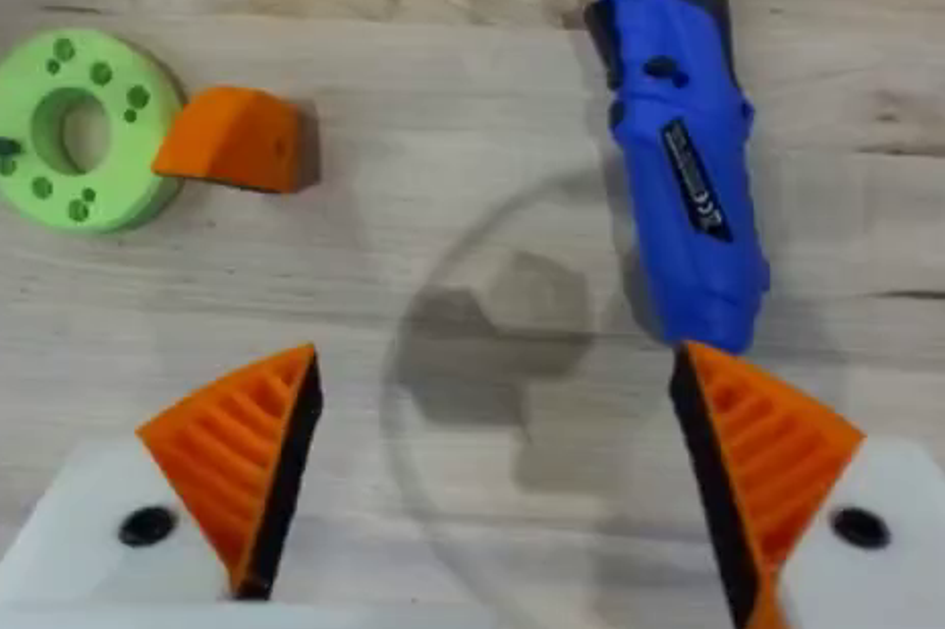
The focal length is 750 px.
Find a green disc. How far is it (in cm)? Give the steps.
Position in the image: (72, 66)
Endpoints: (78, 231), (83, 31)
Apparent span = sqrt((83 - 78)**2 + (231 - 31)**2) = 200 px
Physical span ~ 8.5 cm
Distance = focal length * physical span / apparent span = 750 * 8.5 / 200 = 31.9 cm
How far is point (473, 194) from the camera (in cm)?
33.3
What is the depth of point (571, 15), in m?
0.321
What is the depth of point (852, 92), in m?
0.315
